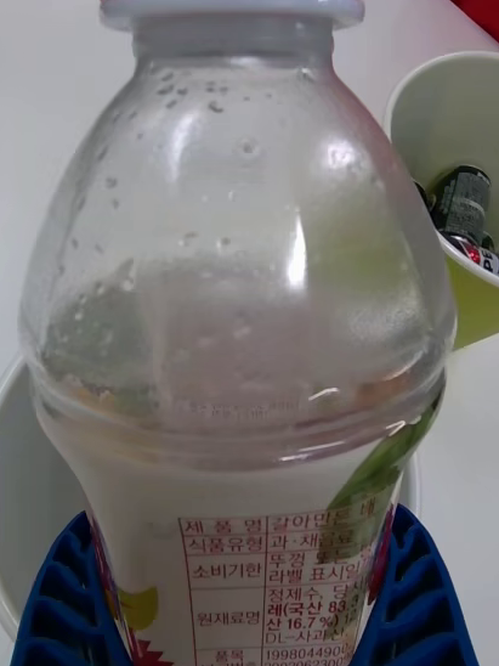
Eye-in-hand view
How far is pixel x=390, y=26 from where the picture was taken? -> Maybe 0.702 meters.
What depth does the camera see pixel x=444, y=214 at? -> 0.408 meters or so.
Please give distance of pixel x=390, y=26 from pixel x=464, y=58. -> ~0.420 meters
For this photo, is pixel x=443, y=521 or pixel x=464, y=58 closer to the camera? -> Closer: pixel x=464, y=58
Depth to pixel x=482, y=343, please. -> Somewhere near 0.538 meters.
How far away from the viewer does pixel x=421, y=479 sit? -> The depth is 0.465 meters.
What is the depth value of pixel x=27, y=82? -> Somewhere near 0.545 meters.
